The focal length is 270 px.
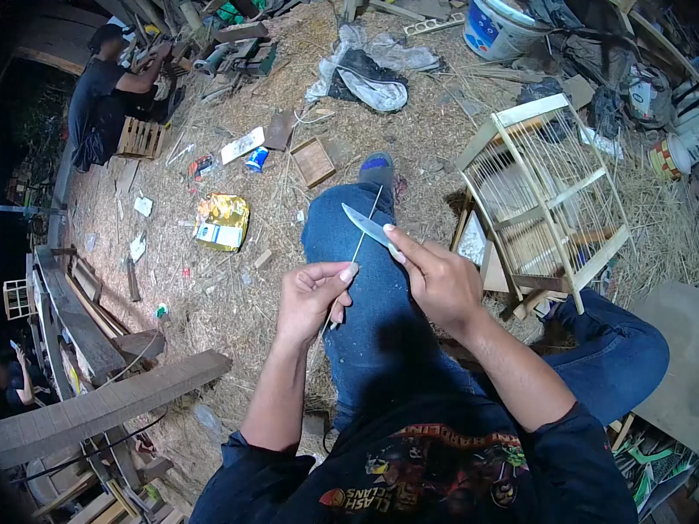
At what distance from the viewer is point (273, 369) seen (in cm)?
32.8

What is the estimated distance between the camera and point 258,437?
0.32 metres

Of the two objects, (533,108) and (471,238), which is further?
(471,238)

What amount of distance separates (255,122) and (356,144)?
0.45m

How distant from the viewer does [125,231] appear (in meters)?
1.21

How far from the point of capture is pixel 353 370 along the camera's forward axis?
1.329ft

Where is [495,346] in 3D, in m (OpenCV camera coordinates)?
(0.177, 0.103, 0.282)

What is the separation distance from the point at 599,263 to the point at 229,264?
1.12m

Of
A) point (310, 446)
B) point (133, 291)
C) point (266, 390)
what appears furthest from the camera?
point (133, 291)

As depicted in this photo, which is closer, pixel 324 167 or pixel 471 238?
pixel 471 238

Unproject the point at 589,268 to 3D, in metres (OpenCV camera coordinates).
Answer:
(0.389, 0.007, 0.309)

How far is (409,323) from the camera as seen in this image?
39.7 cm

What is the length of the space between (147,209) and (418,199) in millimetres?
1367

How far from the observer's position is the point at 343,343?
0.39 metres

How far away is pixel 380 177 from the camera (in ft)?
2.68

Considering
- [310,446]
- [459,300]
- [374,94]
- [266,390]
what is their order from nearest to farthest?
1. [459,300]
2. [266,390]
3. [374,94]
4. [310,446]

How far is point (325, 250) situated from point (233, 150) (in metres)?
0.90

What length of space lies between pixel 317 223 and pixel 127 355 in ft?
3.43

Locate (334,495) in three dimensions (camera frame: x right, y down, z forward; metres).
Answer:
(-0.020, 0.238, 0.198)

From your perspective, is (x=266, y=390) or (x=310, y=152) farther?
(x=310, y=152)

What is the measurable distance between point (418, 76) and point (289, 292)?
87.5 centimetres

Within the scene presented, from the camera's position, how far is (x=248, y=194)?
0.98 metres

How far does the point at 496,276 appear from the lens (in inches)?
22.23
